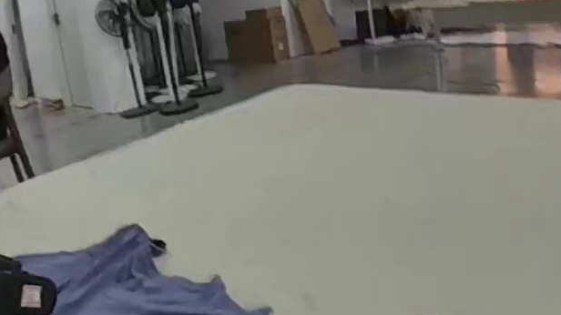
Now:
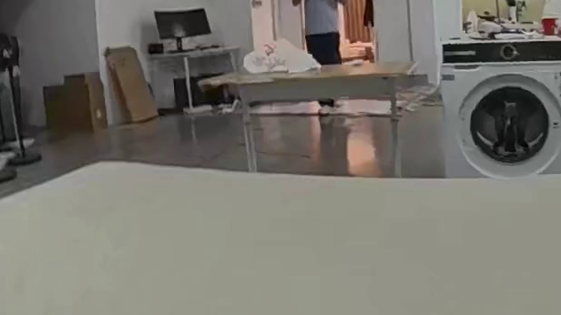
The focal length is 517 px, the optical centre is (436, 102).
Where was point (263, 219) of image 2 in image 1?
[479, 141]
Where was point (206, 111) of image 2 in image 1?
[388, 42]
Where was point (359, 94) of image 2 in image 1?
[548, 23]
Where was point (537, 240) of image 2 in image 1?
out of view
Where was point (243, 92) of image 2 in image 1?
[432, 18]
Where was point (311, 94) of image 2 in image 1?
[497, 23]
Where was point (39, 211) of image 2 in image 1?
[226, 132]
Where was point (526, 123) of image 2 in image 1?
out of view
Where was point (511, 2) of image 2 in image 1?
out of view
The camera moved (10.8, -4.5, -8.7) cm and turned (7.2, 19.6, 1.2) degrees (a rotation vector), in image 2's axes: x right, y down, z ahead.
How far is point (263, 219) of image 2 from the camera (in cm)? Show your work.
Match in image 1: (479, 141)
Lens distortion: too large to triangulate
Depth by eye ≈ 95.7 cm
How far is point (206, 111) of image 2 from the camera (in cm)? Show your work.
Match in image 1: (388, 42)
Lens distortion: too large to triangulate
Depth by eye ≈ 599.8 cm
